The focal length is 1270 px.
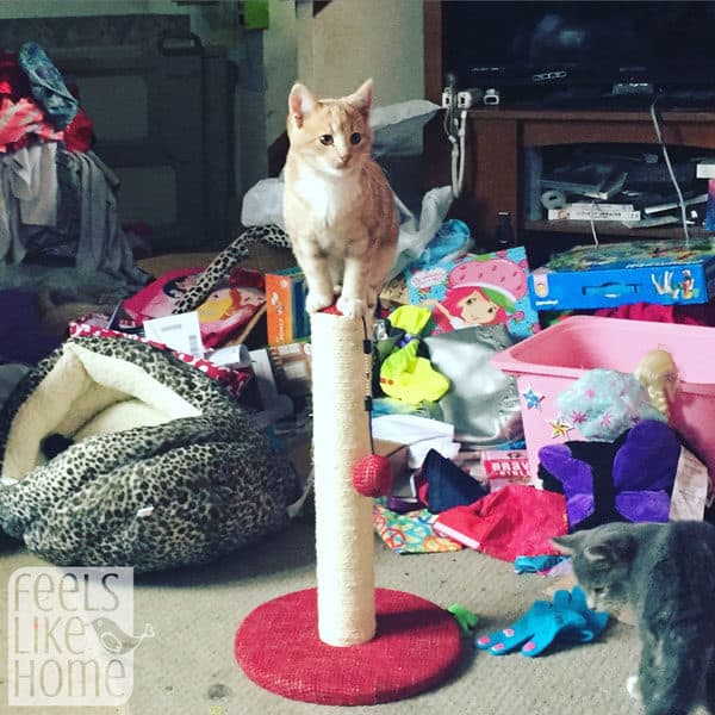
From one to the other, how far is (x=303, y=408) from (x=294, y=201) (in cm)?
104

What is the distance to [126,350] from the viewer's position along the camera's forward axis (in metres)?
2.42

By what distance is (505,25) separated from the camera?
3.12 metres

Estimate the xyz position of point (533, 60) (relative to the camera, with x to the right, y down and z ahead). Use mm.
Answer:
(423, -716, 3059)

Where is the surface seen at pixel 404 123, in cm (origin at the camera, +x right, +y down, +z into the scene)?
(11, -56, 304)

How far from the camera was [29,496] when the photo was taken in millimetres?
2168

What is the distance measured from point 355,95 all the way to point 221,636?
85 centimetres

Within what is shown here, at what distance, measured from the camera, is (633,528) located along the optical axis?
170 centimetres

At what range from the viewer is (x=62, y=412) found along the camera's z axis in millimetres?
2434

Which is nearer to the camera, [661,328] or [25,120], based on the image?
[661,328]

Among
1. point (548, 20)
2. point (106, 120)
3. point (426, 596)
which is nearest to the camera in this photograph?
point (426, 596)

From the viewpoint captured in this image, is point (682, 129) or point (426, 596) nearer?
point (426, 596)

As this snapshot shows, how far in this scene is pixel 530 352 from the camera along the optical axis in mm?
2512

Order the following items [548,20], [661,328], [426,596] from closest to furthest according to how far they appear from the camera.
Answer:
1. [426,596]
2. [661,328]
3. [548,20]

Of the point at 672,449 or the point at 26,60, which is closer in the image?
the point at 672,449

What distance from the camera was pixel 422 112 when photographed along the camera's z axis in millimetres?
3004

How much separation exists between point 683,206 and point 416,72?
1034 millimetres

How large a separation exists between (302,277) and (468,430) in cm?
56

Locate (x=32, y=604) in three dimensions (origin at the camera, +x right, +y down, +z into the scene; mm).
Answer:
(-537, 409, 2102)

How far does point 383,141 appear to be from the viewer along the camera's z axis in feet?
10.2

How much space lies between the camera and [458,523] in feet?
7.49

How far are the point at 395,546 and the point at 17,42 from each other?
2.27 meters

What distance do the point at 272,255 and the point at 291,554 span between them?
3.36ft
